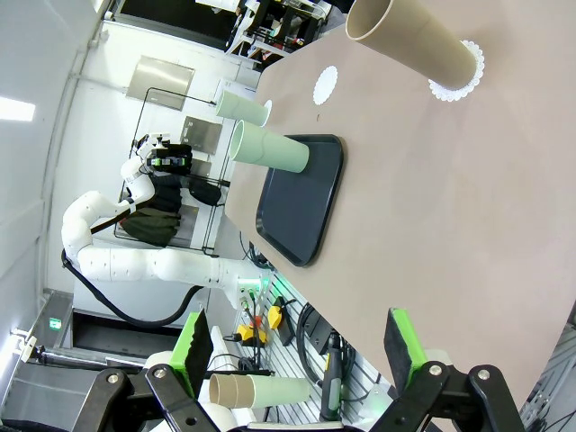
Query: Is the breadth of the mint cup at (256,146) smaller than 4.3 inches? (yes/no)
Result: Yes.
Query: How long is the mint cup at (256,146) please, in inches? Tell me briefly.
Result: Approximately 6.7 inches.
